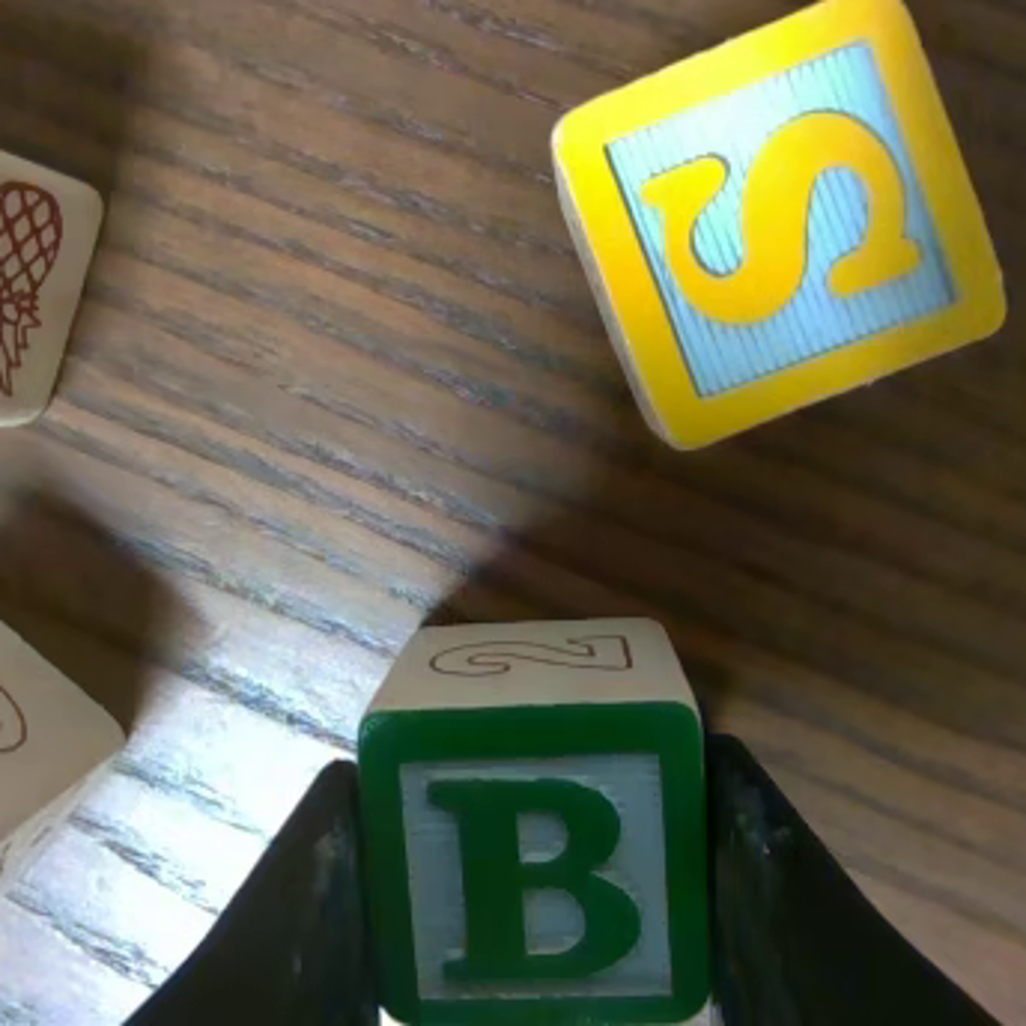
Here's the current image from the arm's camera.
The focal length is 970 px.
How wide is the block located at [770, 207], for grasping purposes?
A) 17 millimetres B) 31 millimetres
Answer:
B
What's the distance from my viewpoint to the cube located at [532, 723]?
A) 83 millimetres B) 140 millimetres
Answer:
A
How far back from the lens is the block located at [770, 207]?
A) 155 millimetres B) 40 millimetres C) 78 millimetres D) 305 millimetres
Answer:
C
